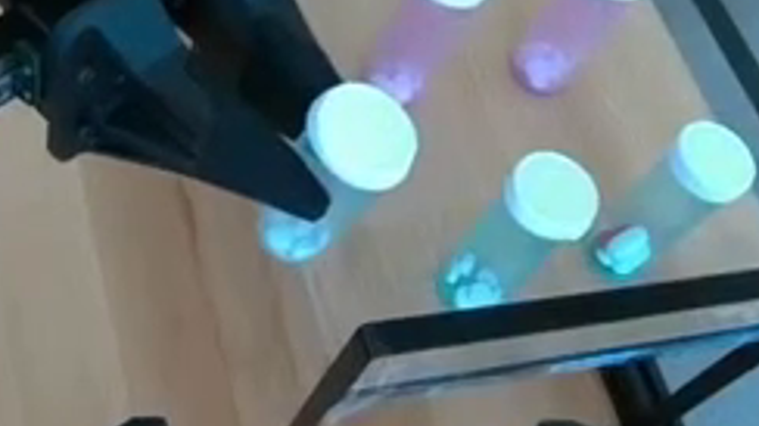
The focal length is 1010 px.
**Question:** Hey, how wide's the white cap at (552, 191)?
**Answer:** 2.8 cm

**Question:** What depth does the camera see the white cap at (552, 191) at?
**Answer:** 29.2 cm

